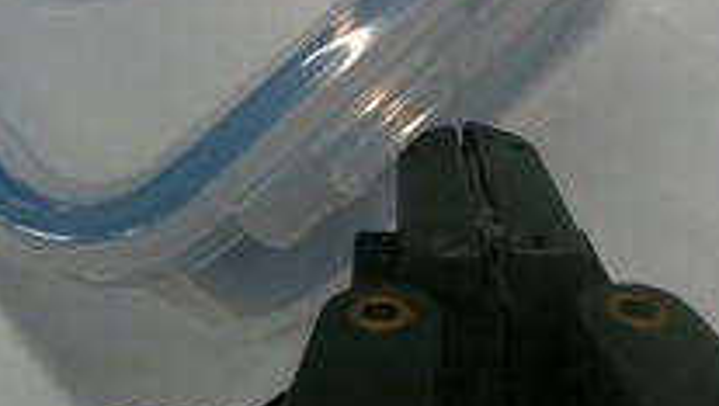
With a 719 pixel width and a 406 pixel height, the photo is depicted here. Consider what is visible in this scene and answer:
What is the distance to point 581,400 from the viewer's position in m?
0.072

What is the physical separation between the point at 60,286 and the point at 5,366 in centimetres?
1.8

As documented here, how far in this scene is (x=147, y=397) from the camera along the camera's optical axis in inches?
5.67

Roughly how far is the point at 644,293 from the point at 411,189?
1.23 inches

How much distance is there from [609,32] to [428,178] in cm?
8.1

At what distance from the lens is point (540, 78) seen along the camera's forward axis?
0.505 feet

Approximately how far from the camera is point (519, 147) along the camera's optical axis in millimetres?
106

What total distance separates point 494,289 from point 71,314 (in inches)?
4.00

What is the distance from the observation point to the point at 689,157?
5.63 inches

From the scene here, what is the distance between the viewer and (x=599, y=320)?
0.226 feet

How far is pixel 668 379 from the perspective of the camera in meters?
0.060

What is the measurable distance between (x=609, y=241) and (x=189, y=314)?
8.1cm

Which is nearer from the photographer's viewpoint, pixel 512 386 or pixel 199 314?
pixel 512 386

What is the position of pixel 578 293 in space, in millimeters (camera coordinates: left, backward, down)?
(-22, -74, 9)

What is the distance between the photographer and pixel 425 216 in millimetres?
87

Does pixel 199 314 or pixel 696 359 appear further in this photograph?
pixel 199 314

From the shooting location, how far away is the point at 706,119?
145 millimetres

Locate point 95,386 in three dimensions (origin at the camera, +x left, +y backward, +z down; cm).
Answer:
(4.9, -14.6, 3.4)

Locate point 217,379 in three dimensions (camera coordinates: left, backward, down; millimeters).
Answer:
(26, -143, 32)

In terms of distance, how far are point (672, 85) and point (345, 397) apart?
4.53 inches
